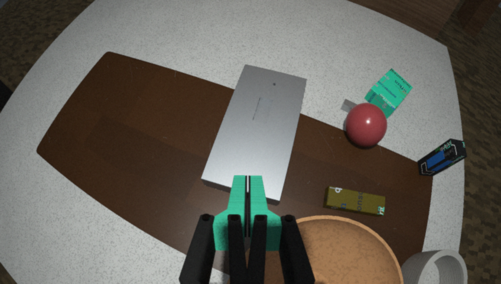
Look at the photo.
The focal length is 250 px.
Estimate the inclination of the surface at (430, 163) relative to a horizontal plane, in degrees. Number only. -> 90
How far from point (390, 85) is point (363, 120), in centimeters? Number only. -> 11.6
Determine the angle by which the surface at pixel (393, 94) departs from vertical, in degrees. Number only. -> 90
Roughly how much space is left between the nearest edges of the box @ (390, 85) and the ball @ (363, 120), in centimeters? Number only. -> 3.3
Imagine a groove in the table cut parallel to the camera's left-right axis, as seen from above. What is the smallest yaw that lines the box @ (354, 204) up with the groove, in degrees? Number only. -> 13
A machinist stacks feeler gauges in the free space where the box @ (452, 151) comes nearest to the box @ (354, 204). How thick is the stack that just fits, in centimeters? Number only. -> 8.2
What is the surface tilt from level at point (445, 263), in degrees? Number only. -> 90
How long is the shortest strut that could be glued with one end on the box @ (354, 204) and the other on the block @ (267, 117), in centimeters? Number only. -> 5.3
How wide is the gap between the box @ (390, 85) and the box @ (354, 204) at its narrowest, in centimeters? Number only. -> 12.7
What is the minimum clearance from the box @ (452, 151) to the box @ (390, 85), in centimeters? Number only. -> 7.9
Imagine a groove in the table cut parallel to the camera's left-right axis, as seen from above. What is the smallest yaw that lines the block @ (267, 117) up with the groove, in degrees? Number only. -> 74
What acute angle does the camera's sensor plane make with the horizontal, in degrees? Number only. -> 25
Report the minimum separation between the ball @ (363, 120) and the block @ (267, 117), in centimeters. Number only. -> 6.1
